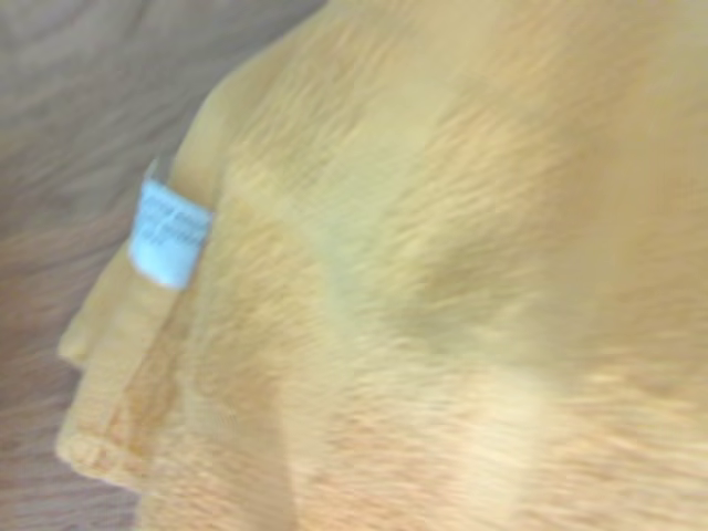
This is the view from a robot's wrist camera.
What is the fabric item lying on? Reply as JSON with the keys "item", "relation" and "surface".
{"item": "yellow towel", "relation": "on", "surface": "brown wood-look surface"}
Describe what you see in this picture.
A fluffy yellow towel fills most of the view, with its hemmed edges folded at the left. A small pale label with unreadable print sticks out from the edge. The surface underneath is brown with a wood-like grain, and the whole image is blurry.
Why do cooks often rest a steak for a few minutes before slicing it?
So it keeps more of its juices
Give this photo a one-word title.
Towel
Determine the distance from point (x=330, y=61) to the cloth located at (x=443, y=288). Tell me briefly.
Straight-line distance, point (x=330, y=61) to the cloth located at (x=443, y=288): 5.6 centimeters.
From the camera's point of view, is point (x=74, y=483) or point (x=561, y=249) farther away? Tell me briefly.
Comparing point (x=74, y=483) and point (x=561, y=249), the more distant object is point (x=74, y=483).
